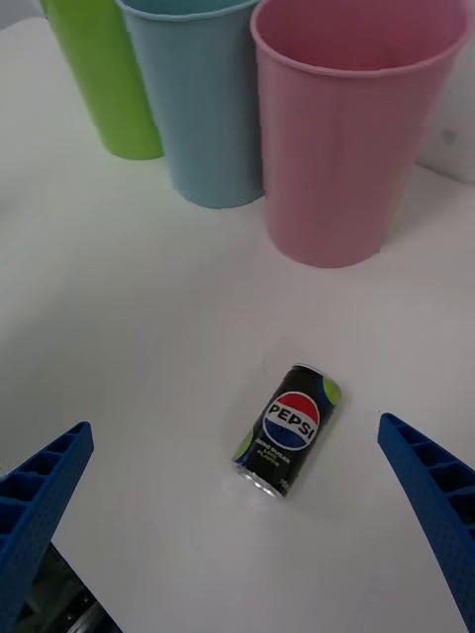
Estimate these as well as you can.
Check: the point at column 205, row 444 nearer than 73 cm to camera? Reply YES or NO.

YES.

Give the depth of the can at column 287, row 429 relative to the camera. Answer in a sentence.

The distance from the camera to the can at column 287, row 429 is 31.2 cm.

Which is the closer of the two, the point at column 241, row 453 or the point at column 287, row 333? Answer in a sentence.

In the comparison between the point at column 241, row 453 and the point at column 287, row 333, the closer to the camera is the point at column 241, row 453.

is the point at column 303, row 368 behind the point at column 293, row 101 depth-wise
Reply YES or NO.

YES.

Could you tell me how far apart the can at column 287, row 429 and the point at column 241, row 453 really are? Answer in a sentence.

From the can at column 287, row 429 to the point at column 241, row 453 it is 4.1 cm.

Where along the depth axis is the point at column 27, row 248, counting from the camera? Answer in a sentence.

The point at column 27, row 248 appears at a camera distance of 50.5 cm.

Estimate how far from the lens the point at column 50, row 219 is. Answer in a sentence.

The camera sees the point at column 50, row 219 at a depth of 52.9 cm.

